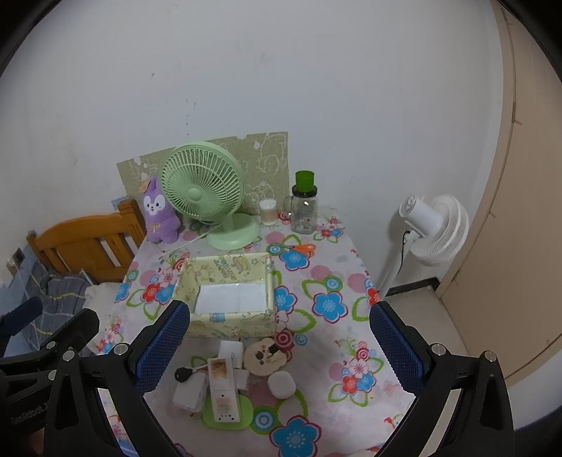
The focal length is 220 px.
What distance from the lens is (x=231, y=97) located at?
1.679 feet

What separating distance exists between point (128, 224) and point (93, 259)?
0.386 meters

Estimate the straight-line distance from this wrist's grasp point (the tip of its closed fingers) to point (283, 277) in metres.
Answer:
0.413

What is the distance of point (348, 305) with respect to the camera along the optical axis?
1.511 ft

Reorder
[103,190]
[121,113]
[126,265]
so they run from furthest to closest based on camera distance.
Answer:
[126,265] > [103,190] > [121,113]

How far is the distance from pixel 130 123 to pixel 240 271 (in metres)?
0.591

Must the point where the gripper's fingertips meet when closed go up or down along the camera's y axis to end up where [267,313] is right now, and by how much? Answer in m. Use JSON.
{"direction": "down", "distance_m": 0.087}

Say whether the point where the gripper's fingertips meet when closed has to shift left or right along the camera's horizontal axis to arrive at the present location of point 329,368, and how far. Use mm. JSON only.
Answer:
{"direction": "right", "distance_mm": 94}

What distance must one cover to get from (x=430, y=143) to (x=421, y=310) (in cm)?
106.1

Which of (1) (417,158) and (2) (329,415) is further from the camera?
(1) (417,158)

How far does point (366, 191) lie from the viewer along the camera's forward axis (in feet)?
2.495

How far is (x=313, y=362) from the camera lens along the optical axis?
1.202 feet

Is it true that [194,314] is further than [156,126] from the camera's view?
No

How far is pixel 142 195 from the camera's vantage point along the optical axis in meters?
0.665

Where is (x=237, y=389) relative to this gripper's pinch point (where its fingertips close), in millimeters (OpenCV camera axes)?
(-76, 231, 188)

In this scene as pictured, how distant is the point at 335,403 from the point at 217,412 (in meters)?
0.207

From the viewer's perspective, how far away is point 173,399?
27.9 cm

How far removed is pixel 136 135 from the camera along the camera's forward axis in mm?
525

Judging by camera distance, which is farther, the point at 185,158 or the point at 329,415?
the point at 185,158

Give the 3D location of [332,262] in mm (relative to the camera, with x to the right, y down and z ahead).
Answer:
(141, 58, 570)

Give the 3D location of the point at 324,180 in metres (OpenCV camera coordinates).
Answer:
(0.154, -0.208, 0.719)

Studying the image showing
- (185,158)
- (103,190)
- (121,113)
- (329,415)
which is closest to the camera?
(329,415)

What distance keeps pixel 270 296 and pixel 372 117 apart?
0.630 m

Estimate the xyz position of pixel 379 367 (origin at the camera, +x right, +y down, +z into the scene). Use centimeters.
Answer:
(19.6, 24.9, 33.8)

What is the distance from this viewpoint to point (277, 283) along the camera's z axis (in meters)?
0.526

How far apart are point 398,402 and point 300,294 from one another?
333 millimetres

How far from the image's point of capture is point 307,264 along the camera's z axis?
57.0 centimetres
